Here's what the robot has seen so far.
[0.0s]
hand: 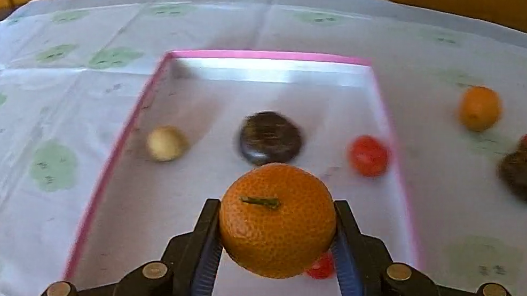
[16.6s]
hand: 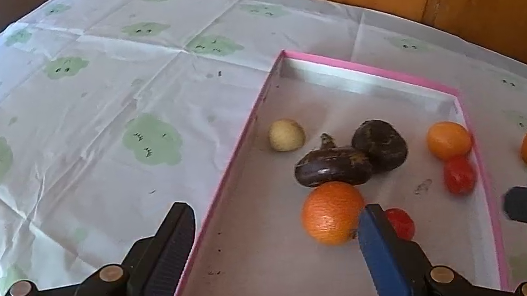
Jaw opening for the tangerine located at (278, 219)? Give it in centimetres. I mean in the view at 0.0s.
Somewhere near 3.7 cm.
